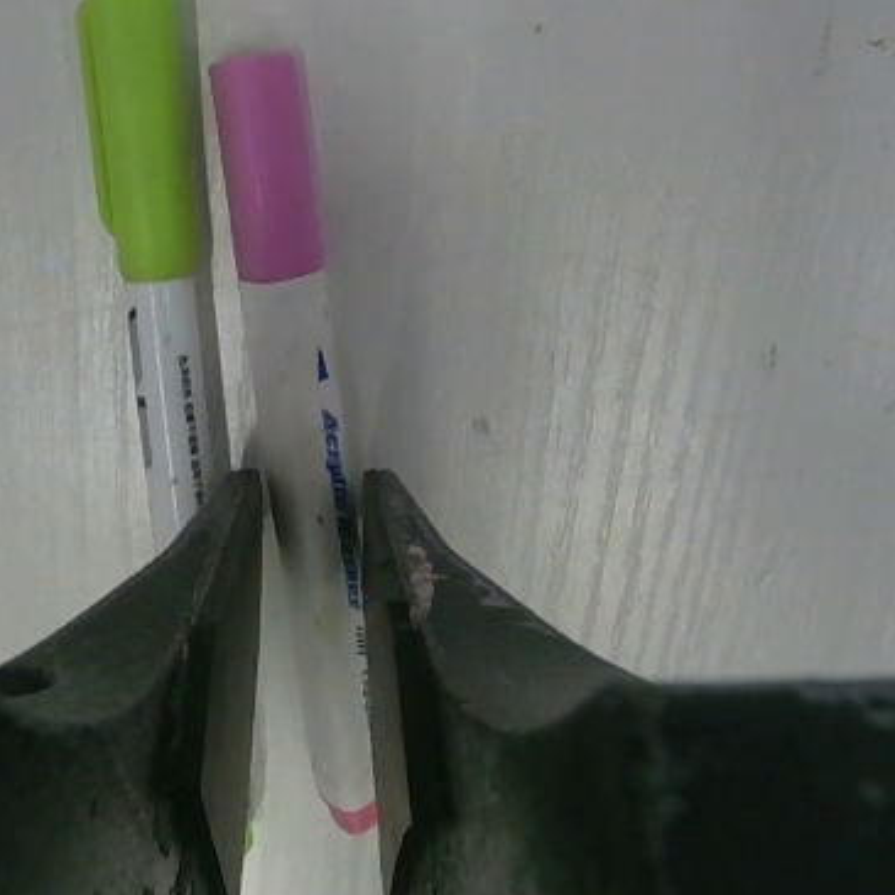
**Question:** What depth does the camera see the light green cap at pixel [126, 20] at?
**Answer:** Roughly 12.6 centimetres

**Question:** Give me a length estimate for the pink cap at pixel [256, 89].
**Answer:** Roughly 3.0 centimetres

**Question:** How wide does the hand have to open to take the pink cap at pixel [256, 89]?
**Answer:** Roughly 1.3 centimetres

